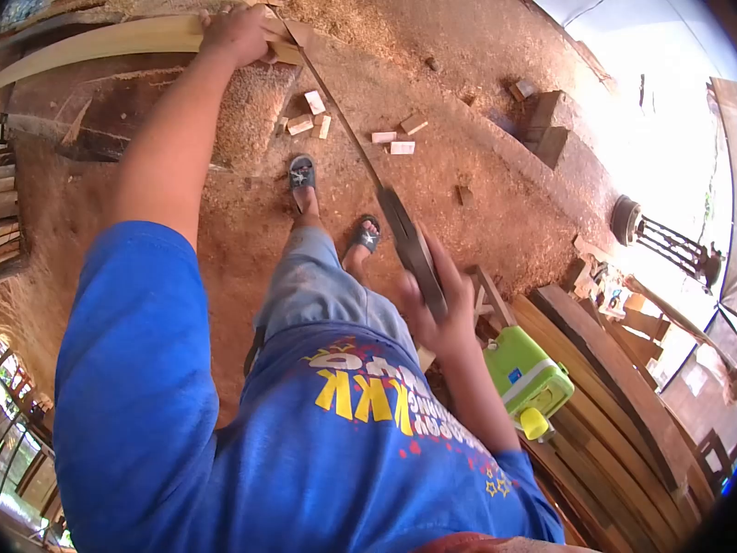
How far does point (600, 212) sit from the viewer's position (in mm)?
1397

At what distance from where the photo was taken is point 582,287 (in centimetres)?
140.1

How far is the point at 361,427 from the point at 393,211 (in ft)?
0.662

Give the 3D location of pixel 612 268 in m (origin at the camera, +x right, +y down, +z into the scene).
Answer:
(1.718, -0.035, 1.427)

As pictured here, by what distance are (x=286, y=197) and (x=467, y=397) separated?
1.093 meters

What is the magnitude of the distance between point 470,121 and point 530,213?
23.69 inches

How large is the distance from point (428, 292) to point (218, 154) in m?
0.429

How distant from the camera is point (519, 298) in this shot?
1466mm

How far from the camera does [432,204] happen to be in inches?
48.64

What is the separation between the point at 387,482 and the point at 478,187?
4.324 feet

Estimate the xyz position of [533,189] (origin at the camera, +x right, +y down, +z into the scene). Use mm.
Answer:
(845, -430, 1207)

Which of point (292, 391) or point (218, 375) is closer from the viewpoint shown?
point (292, 391)

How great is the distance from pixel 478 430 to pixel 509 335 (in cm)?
78.2

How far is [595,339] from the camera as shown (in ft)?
3.467

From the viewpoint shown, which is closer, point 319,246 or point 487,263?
point 319,246

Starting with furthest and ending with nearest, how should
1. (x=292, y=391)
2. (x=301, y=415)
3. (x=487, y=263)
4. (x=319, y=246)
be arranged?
(x=487, y=263)
(x=319, y=246)
(x=292, y=391)
(x=301, y=415)

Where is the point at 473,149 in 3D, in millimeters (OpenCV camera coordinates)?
(484, -567, 1124)

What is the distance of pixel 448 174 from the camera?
3.936 feet

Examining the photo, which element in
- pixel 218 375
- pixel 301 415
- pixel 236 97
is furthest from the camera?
pixel 218 375

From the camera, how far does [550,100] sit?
1.488 metres

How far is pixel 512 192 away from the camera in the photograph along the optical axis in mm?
1242

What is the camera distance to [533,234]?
1.347m

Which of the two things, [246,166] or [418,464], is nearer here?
[418,464]
